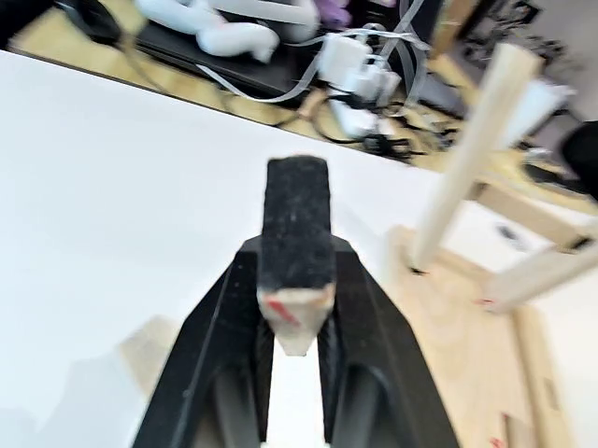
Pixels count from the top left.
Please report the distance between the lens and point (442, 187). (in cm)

26.2

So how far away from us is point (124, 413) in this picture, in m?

0.185

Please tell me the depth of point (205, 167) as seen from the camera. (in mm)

337

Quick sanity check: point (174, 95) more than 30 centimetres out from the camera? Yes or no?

Yes.

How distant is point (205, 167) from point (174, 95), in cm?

15.4

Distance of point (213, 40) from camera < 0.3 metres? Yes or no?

No.

